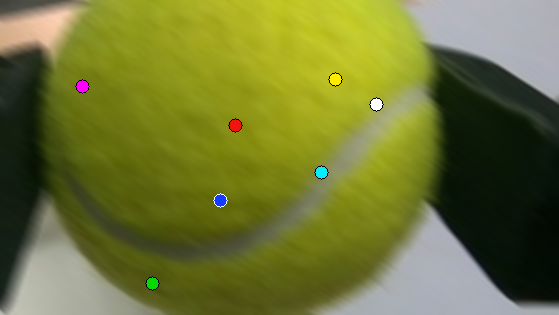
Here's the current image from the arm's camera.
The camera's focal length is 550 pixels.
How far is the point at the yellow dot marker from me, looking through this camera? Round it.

roughly 6 cm

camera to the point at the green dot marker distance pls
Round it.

roughly 7 cm

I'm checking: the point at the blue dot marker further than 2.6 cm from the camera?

yes

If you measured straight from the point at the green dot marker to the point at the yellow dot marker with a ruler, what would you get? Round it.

roughly 3 cm

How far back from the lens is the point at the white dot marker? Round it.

roughly 7 cm

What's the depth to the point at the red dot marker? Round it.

roughly 6 cm

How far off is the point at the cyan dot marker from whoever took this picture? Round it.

roughly 6 cm

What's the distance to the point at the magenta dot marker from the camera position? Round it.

roughly 7 cm

